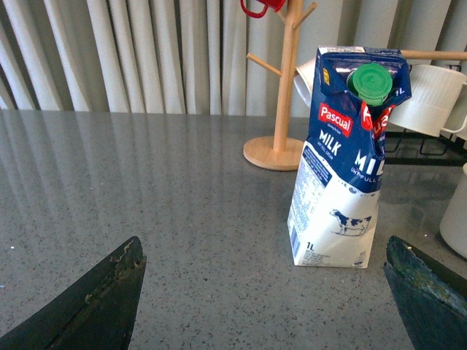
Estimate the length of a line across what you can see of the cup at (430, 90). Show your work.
Physical span: about 9.8 cm
Opposite edges: (420, 132), (436, 66)
Span in pixels = sqrt((436 - 420)^2 + (132 - 66)^2) = 68 px
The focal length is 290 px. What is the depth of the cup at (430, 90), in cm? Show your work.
Distance = focal length * physical span / span in pixels = 290 * 9.8 / 68 = 41.8 cm
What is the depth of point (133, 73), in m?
0.68
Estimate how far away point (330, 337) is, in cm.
22.9
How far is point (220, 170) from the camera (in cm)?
48.1
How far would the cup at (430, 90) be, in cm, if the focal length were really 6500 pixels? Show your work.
Distance = focal length * physical span / span in pixels = 6500 * 9.8 / 68 = 936.8 cm
